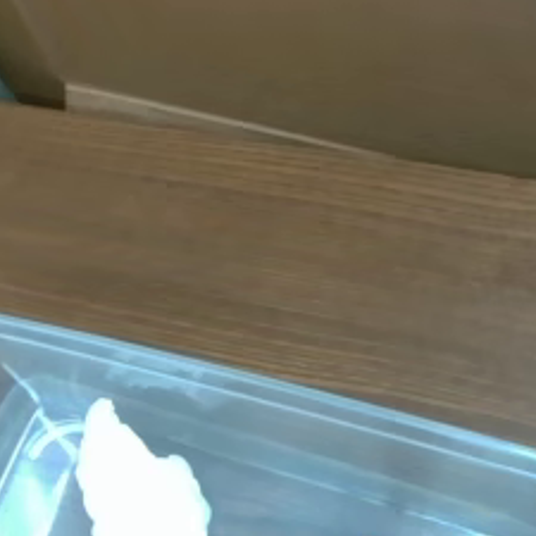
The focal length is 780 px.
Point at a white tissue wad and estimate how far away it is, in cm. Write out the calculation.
Position in the image: (144, 499)
Edge pixels: (86, 507), (209, 516)
Size in the image = sqrt((209 - 86)^2 + (516 - 507)^2) = 123 px
Physical size ≈ 6.4 cm
Distance from the camera = focal length * physical size / size in the image = 780 * 6.4 / 123 = 40.6 cm
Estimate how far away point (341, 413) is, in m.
0.344
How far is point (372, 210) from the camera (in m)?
0.507
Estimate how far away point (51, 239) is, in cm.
56.3
